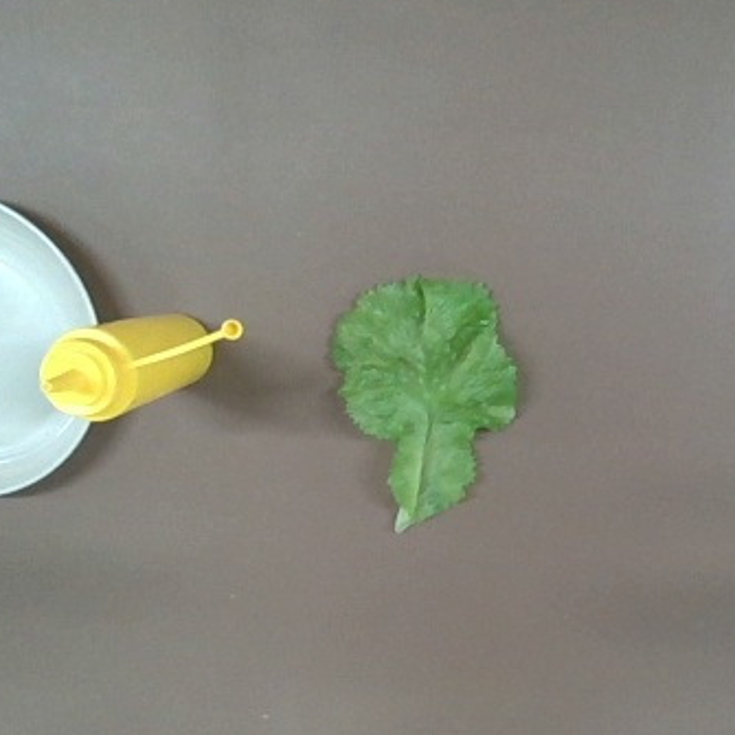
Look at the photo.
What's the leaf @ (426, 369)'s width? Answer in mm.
110 millimeters

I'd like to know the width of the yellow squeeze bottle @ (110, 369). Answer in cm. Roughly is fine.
4 centimeters

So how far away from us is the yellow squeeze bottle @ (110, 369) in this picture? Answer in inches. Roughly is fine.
16 inches

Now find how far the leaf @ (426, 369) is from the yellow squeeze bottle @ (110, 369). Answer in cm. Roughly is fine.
20 centimeters

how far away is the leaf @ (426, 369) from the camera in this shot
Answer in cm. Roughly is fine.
55 centimeters

